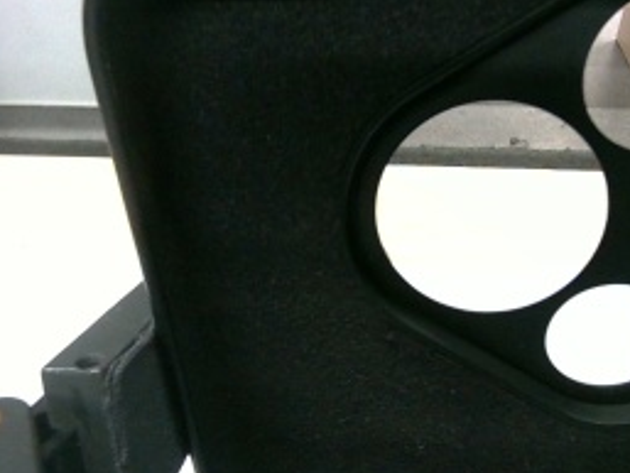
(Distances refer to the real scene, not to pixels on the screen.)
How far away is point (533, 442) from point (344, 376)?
0.090ft

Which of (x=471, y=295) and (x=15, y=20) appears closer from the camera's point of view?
(x=471, y=295)

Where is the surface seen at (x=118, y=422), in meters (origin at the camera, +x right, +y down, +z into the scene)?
(-0.023, 0.022, 0.066)

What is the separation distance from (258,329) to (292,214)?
0.65 inches

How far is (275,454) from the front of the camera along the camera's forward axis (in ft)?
0.251

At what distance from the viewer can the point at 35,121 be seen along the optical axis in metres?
1.558

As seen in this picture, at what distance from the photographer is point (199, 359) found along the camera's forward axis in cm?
7.2

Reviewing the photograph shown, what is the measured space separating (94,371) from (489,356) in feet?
0.155

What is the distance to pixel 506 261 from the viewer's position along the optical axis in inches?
9.07

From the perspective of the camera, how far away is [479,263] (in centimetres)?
23.1

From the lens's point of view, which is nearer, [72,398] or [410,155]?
[72,398]

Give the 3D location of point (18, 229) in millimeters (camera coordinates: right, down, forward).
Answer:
(-145, -3, 288)

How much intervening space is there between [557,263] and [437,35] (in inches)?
7.96

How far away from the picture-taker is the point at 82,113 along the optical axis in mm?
1564

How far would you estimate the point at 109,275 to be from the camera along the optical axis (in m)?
0.253

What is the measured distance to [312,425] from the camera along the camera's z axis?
2.89 inches

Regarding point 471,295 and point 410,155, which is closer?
point 471,295
